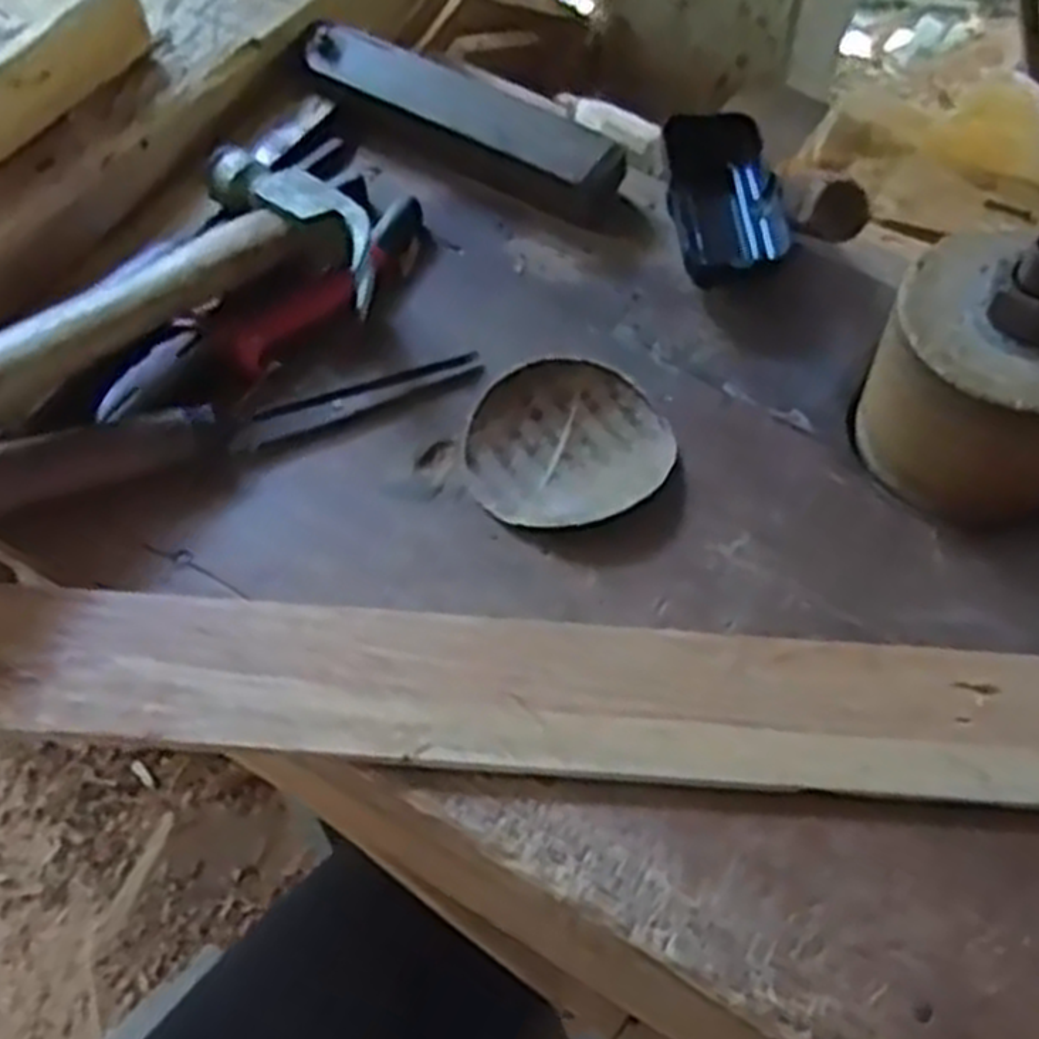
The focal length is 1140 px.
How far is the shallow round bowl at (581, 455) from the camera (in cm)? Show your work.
Opposite edges: (459, 444), (677, 444)
Real size ≈ 9.6 cm
Apparent size = 677 − 459 = 218 px
Depth = focal length × real size / apparent size = 1140 × 9.6 / 218 = 50.2 cm
